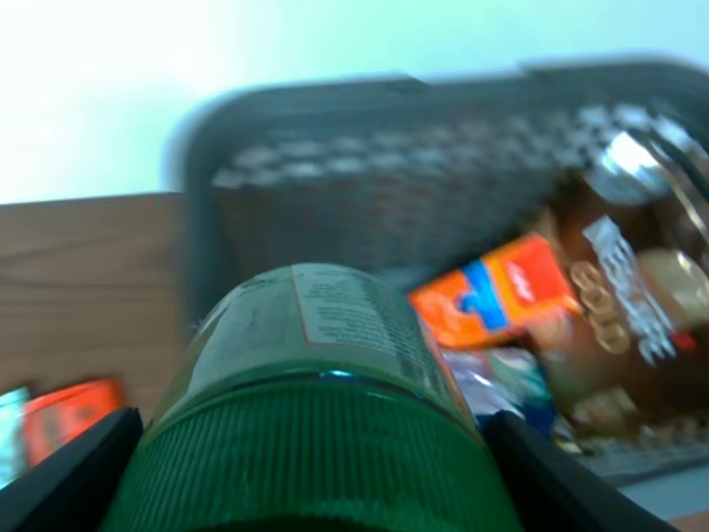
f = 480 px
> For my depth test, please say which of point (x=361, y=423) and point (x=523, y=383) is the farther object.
point (x=523, y=383)
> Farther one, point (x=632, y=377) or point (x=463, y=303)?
point (x=463, y=303)
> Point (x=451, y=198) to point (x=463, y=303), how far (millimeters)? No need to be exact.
103
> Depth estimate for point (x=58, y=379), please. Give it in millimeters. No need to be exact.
472
